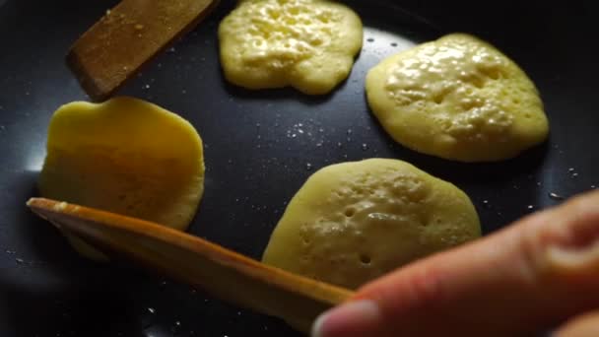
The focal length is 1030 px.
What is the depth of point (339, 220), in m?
0.444
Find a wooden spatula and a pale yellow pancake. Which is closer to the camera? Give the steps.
Wooden spatula: at (195, 263), depth ≈ 38.7 cm
Pale yellow pancake: at (368, 222), depth ≈ 44.0 cm
Comparison: 38.7 < 44.0
Answer: wooden spatula
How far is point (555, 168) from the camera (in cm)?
49.7
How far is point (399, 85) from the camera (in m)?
0.505
